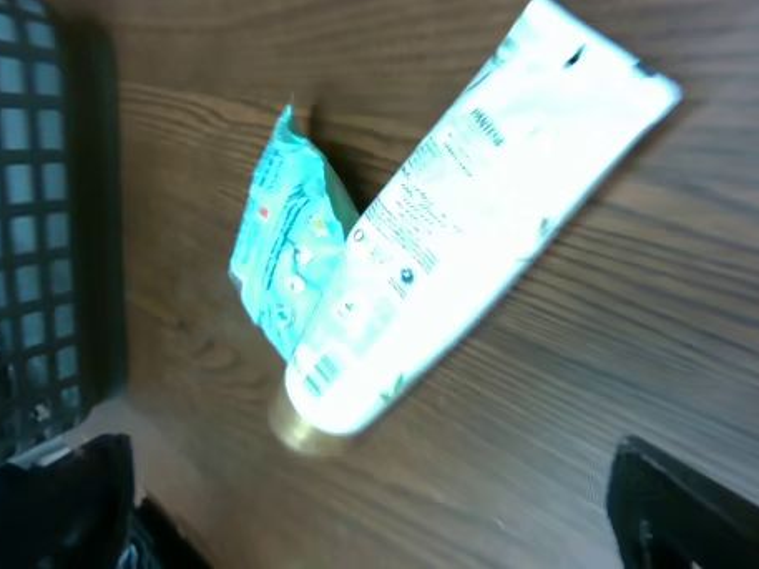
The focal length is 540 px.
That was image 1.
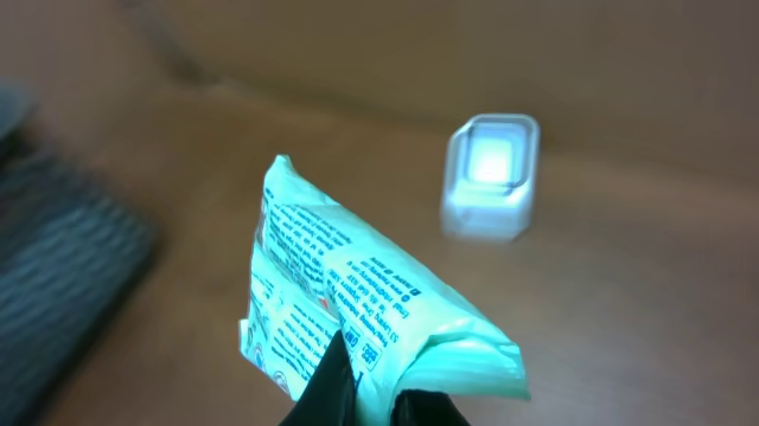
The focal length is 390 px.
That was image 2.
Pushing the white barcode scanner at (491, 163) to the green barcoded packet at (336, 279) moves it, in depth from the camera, closer
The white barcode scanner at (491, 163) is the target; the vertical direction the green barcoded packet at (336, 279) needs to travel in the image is up.
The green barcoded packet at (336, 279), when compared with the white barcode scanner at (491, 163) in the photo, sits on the left.
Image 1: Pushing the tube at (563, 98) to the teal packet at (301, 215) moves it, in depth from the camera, farther
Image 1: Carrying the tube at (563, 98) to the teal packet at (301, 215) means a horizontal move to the left in the frame.
